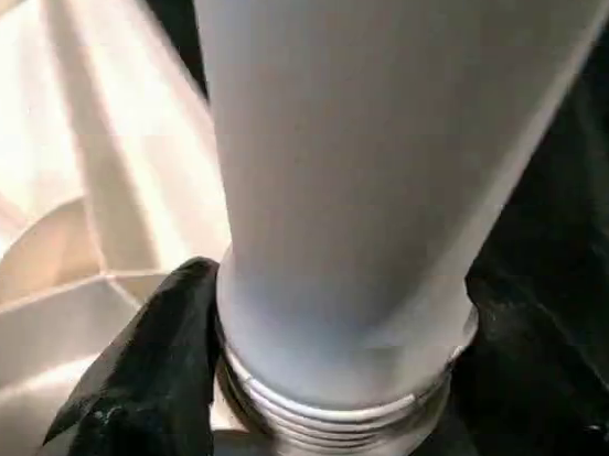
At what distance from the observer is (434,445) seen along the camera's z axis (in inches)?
5.42

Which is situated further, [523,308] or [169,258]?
[169,258]

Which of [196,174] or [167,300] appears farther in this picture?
[196,174]

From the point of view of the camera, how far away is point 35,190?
21.7cm

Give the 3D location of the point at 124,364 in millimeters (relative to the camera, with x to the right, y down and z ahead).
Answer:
(-27, 21, 64)

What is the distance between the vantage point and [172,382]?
0.06 meters

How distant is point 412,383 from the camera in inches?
2.83

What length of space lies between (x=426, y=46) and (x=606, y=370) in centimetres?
16.5

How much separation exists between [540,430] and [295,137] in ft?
0.18

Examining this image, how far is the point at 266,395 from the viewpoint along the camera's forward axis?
0.253 feet

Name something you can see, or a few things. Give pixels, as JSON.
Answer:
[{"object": "upright leg", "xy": [370, 197]}]

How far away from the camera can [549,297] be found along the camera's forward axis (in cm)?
17.6

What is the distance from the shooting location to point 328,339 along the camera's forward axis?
0.07m

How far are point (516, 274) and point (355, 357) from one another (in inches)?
5.58

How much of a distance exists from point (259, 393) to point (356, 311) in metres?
0.03

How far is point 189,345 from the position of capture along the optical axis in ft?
0.23

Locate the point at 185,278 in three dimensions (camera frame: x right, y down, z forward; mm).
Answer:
(-23, 10, 84)
